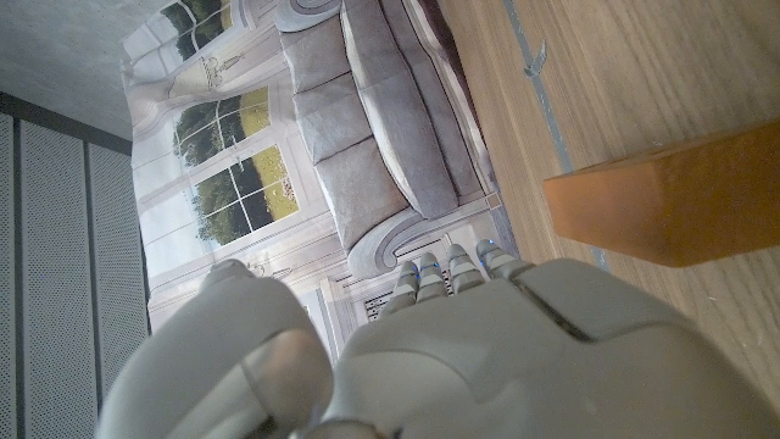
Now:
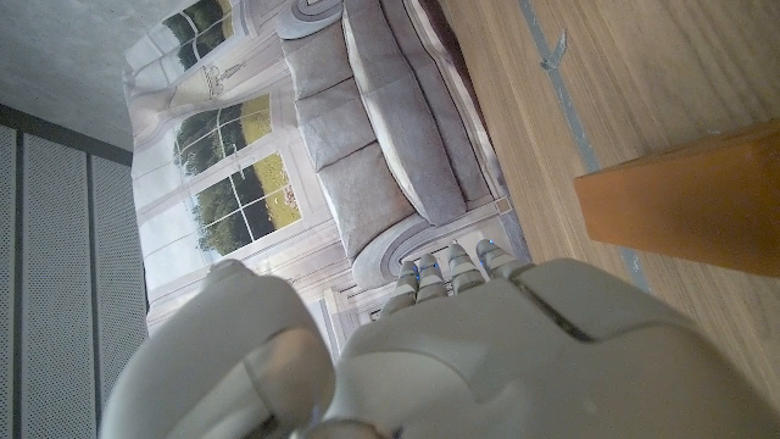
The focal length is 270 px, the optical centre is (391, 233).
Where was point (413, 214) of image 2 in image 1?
[407, 207]
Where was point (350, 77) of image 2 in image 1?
[347, 72]
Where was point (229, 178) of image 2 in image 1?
[228, 170]
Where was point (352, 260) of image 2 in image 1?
[348, 251]
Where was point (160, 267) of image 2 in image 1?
[160, 255]
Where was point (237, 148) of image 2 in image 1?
[236, 140]
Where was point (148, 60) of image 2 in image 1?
[146, 49]
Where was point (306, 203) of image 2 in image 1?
[304, 195]
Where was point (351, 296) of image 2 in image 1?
[346, 286]
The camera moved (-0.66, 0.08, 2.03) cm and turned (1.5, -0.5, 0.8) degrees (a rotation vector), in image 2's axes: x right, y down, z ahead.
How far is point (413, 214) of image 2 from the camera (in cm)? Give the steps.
Same point in image 1: (407, 207)
Lens distortion: small
Without the rotation = (407, 207) rotated by (-1.5, 0.5, -0.8) degrees = (409, 214)
Parallax in x = 409 - 413 = -4 px, too small to triangulate
Depth by eye ~ 54.4 cm
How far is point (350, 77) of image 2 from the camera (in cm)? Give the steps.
Same point in image 1: (347, 72)
Lens distortion: small, but non-square pixels can throw off triangulation
Depth by eye ~ 62.7 cm
